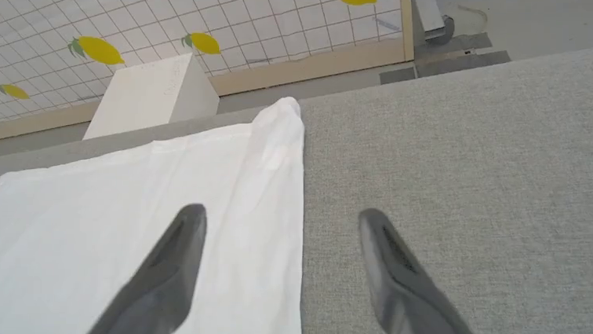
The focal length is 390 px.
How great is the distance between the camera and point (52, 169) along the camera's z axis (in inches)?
15.45

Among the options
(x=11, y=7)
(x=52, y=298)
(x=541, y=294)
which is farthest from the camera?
(x=11, y=7)

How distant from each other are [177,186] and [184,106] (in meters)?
0.54

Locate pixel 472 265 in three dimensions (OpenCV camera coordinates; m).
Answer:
(0.096, 0.054, 0.214)

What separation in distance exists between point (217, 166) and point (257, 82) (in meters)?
0.66

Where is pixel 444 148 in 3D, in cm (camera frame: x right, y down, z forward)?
(10.1, -1.2, 27.2)

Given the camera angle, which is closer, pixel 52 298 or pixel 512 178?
pixel 512 178

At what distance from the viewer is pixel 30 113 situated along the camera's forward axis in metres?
1.10

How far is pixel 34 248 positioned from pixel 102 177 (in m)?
0.09

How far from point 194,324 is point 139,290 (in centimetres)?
17.8

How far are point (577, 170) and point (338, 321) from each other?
16.7 centimetres

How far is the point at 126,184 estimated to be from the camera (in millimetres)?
339

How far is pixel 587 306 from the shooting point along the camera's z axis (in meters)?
0.19

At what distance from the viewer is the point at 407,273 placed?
82mm

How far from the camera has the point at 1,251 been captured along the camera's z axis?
1.075ft

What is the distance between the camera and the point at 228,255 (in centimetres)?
25.8

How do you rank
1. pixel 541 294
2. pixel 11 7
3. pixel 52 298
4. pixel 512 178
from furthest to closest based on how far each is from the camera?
pixel 11 7, pixel 52 298, pixel 512 178, pixel 541 294

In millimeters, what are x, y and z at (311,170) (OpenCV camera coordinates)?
(11, 3, 292)

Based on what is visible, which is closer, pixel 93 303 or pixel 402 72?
pixel 93 303

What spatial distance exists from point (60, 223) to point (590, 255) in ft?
1.26

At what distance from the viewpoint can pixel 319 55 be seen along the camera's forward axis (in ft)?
2.87

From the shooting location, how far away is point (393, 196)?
256 mm

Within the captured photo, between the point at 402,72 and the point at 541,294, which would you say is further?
the point at 402,72
